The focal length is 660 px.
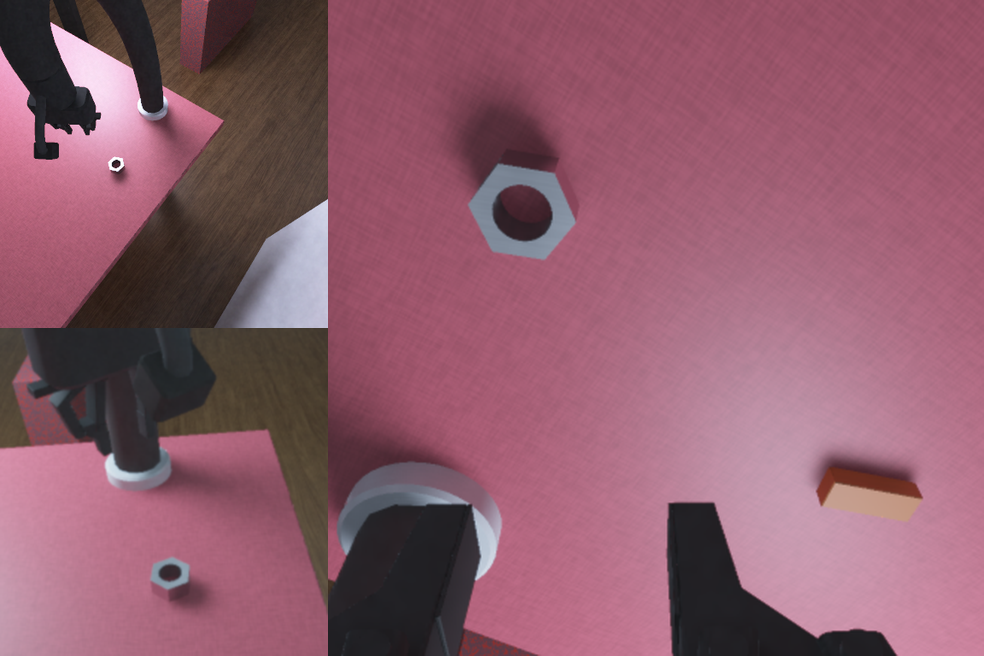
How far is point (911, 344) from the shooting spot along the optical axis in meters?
0.33

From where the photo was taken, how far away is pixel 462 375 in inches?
13.26

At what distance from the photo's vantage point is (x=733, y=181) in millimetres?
287

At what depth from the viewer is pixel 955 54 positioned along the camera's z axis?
0.26 meters

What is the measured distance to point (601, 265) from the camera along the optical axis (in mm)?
306

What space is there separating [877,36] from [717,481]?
24.0 centimetres

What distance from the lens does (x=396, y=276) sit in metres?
0.31

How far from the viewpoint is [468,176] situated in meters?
0.28

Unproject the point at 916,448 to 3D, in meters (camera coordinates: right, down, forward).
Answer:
(0.144, 0.067, 0.371)

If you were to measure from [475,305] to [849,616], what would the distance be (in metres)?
0.33

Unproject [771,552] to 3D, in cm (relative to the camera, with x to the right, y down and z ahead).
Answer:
(7.1, 13.9, 41.3)

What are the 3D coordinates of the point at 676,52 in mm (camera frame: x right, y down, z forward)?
(8, -108, 259)

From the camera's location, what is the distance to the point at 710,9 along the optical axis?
0.25 metres

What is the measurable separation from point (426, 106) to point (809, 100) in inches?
6.11

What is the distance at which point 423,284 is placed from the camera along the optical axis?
309 millimetres

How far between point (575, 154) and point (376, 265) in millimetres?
108
